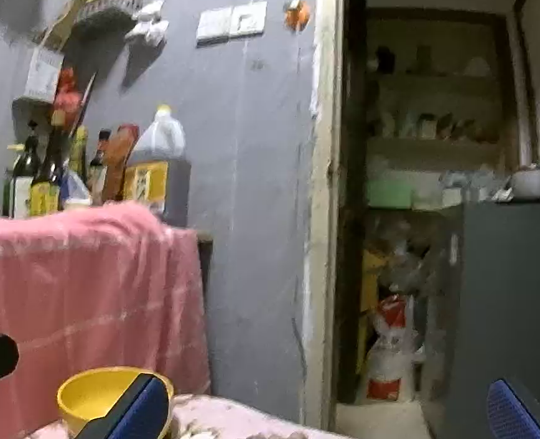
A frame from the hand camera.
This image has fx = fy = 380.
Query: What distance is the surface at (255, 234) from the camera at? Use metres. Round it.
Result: 0.79 metres.
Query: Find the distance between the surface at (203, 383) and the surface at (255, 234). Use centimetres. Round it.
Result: 32 centimetres.
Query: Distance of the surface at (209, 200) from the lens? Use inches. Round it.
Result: 32 inches.
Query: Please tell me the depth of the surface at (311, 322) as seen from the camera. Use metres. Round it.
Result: 0.75 metres.
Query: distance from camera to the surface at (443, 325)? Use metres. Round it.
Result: 1.14 metres.
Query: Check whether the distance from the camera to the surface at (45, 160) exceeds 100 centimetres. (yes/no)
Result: No.
